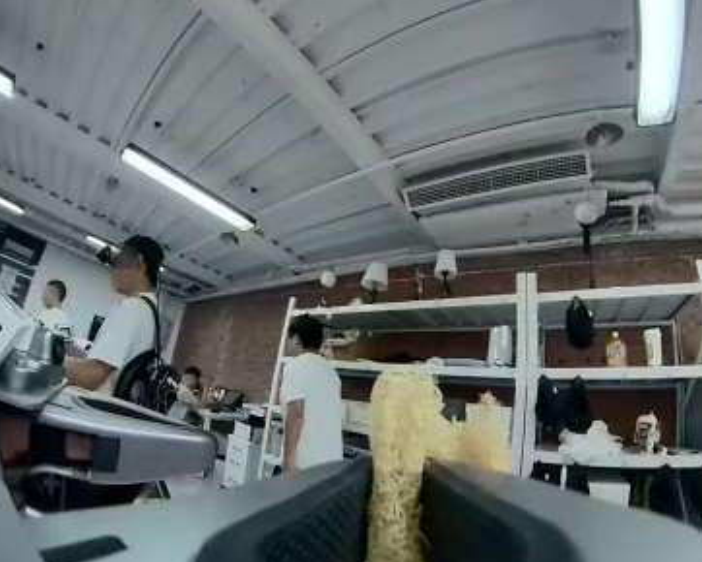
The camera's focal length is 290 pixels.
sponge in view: Yes
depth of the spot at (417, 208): 2.08 m
